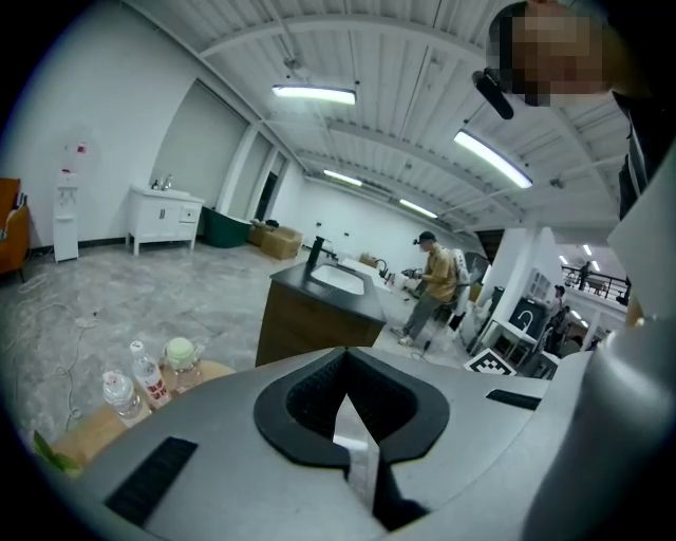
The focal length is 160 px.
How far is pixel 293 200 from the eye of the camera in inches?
200.38

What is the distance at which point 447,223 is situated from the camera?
14.499ft

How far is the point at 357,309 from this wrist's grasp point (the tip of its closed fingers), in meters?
0.520

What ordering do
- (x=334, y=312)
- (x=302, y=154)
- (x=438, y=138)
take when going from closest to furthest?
(x=334, y=312) < (x=438, y=138) < (x=302, y=154)

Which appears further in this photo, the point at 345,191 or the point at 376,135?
the point at 345,191

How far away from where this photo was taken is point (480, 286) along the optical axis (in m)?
3.174

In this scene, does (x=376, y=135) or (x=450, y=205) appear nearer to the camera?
(x=376, y=135)

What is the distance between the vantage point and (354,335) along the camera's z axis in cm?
61.4

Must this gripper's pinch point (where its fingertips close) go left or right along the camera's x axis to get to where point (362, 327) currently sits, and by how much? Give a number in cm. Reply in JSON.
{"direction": "right", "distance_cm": 7.6}

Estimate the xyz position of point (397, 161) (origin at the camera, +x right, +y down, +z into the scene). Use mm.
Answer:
(1235, -2390, 3004)

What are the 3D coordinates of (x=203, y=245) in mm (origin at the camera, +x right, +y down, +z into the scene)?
(-2524, -444, 2376)

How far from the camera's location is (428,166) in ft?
8.800

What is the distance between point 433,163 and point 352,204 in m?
2.916

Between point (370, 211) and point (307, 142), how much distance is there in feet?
8.762

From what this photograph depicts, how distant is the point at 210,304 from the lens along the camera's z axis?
49.64 inches

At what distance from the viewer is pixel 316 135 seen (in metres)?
2.991

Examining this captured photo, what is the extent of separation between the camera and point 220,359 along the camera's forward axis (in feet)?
2.748

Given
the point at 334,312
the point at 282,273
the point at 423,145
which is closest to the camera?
the point at 334,312

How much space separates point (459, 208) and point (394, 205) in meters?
1.902

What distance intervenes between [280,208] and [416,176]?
4.066 metres

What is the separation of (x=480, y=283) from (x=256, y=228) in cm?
617.6

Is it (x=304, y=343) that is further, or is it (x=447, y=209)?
(x=447, y=209)

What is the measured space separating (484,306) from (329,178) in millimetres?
5419

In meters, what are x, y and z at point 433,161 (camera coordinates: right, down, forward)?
(1.600, -1.891, 2.230)

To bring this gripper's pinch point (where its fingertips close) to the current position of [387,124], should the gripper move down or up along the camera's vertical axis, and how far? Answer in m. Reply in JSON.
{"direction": "up", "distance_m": 2.416}

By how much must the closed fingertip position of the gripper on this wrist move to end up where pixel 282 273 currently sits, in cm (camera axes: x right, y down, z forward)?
(-26.6, -3.9, 56.8)

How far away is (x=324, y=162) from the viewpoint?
4.003 meters
